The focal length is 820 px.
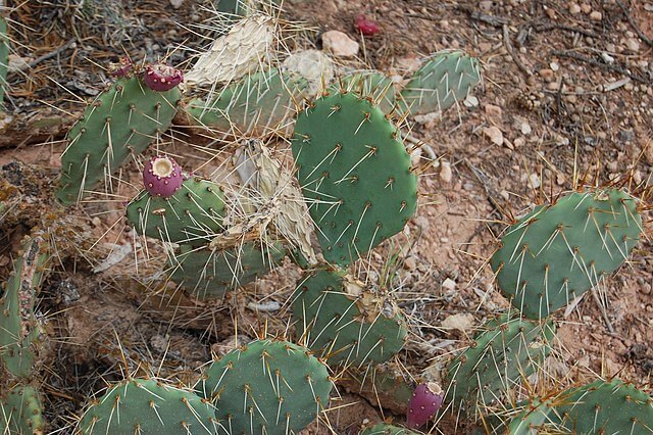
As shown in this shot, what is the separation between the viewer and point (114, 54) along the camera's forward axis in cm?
287

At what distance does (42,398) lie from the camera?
205 centimetres

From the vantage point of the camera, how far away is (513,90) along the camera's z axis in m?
3.30

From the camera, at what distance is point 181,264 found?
82.7 inches

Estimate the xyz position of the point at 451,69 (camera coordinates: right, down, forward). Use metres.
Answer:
(0.42, -0.49, 2.72)

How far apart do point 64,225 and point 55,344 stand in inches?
12.8

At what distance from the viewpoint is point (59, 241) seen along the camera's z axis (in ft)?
7.24

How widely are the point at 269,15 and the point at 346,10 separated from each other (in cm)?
95

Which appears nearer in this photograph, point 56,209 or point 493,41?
point 56,209

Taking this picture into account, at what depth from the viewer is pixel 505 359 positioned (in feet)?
6.72

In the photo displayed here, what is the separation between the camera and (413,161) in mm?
2977

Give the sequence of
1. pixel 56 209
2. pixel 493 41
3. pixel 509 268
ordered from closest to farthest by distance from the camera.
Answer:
pixel 509 268 < pixel 56 209 < pixel 493 41

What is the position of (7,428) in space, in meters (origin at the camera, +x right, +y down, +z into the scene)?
(-0.76, 0.50, 1.93)

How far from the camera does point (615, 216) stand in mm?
1827

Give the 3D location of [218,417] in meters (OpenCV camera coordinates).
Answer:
(-0.24, 0.44, 1.81)

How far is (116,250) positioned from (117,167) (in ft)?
0.96

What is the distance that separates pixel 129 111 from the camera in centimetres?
206

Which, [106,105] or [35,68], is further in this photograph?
[35,68]

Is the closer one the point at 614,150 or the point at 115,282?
the point at 115,282

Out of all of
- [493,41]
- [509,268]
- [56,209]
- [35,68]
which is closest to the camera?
[509,268]

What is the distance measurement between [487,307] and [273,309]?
0.71 metres

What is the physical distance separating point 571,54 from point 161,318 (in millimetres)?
2125

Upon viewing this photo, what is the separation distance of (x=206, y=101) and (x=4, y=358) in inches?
37.5
